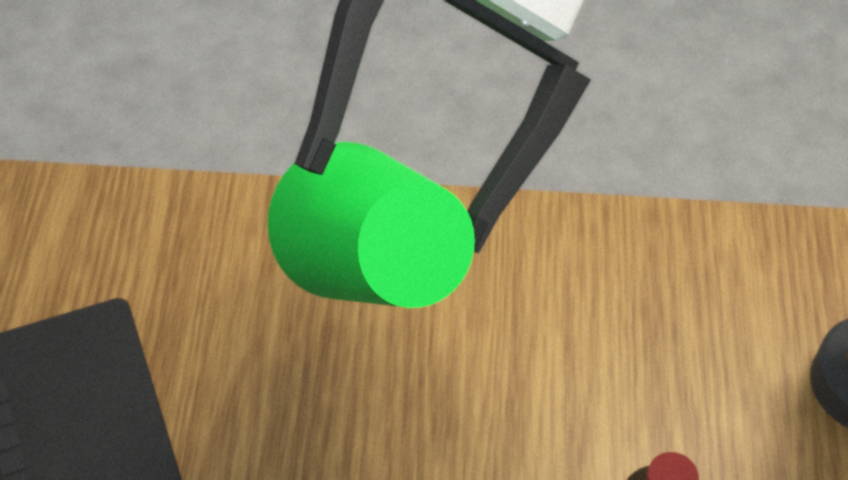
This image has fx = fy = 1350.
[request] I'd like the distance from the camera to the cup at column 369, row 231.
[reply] 62.0 centimetres
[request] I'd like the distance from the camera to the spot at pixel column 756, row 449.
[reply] 95.8 centimetres
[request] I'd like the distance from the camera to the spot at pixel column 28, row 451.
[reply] 93.7 centimetres
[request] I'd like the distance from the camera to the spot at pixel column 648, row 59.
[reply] 244.9 centimetres
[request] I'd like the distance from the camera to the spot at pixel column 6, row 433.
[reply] 94.3 centimetres
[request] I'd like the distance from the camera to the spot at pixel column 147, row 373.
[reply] 97.3 centimetres
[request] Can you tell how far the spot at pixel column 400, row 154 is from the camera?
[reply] 231.5 centimetres
